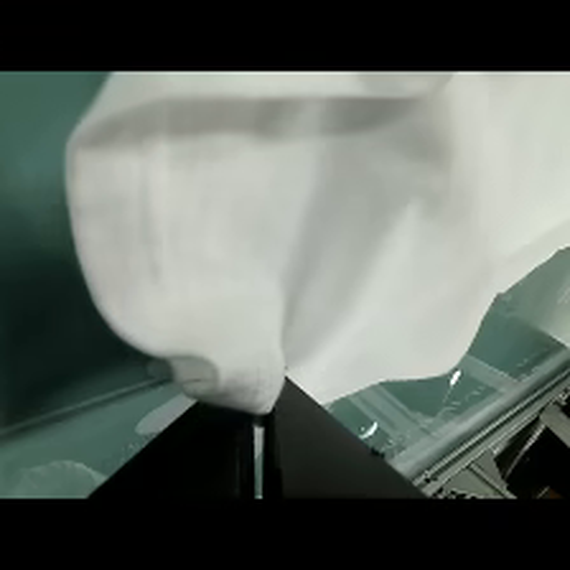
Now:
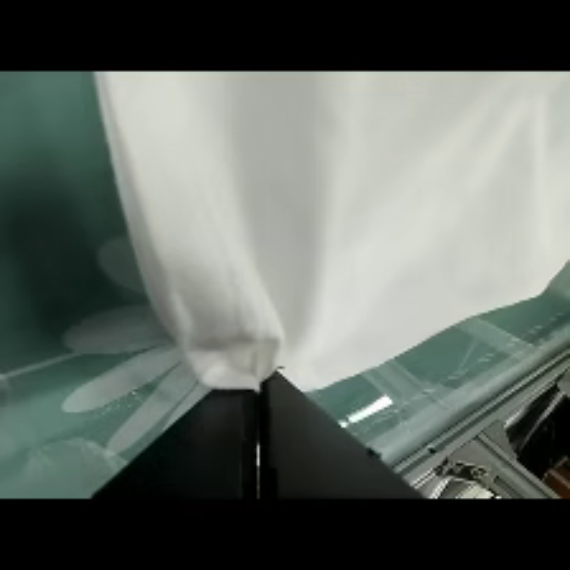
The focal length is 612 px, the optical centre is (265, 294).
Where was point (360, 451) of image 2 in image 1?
on the gripper
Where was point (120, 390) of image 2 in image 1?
moved
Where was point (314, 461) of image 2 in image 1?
on the gripper
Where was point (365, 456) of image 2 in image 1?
on the gripper
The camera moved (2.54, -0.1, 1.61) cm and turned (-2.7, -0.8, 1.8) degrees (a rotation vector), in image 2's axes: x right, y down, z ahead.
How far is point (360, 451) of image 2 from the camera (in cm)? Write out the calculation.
Match in image 1: it moves with the camera, so can't triangulate
Depth ≈ 11.3 cm
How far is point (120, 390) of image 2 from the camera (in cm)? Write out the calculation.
Match in image 1: it moved, so can't triangulate
Depth ≈ 14.7 cm
